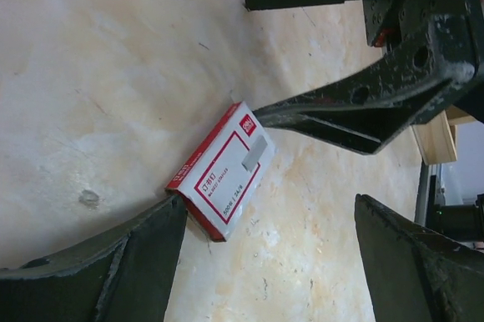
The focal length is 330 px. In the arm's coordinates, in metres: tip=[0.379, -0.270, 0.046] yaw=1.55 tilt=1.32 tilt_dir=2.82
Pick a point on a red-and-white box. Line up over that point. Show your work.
Red-and-white box: pixel (221, 175)
Going straight down, the gripper lands at: (232, 209)
Error right in the picture ≈ -0.009 m
Error up in the picture ≈ 0.016 m
Picture right, in the arm's axes = (cos(yaw), sin(yaw)) = (cos(1.55), sin(1.55)) = (0.021, 1.000)
Picture up, in the arm's axes = (-sin(yaw), cos(yaw)) = (-1.000, 0.021)
Move = error right × picture right + error up × picture up = -0.009 × (0.021, 1.000) + 0.016 × (-1.000, 0.021) = (-0.016, -0.009) m
Target = tip + move = (0.379, -0.270) + (-0.016, -0.009) = (0.363, -0.279) m
Length of the move = √((-0.016)² + (-0.009)²) = 0.018 m
Lined up before moving (within 0.02 m)? 0.018 < 0.02, so yes
